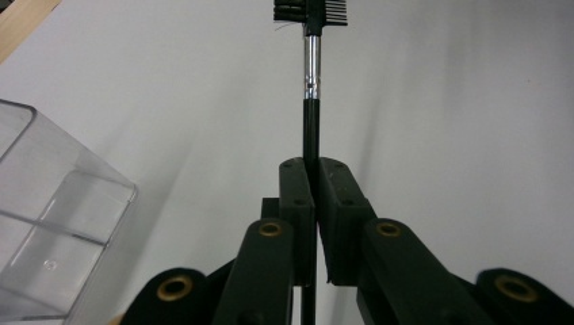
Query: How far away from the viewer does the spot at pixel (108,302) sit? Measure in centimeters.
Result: 16.8 centimeters
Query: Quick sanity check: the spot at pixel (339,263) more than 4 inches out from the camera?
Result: no
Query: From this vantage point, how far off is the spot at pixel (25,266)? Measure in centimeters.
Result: 13.5 centimeters
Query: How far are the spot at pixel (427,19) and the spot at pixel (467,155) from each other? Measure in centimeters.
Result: 14.0 centimeters
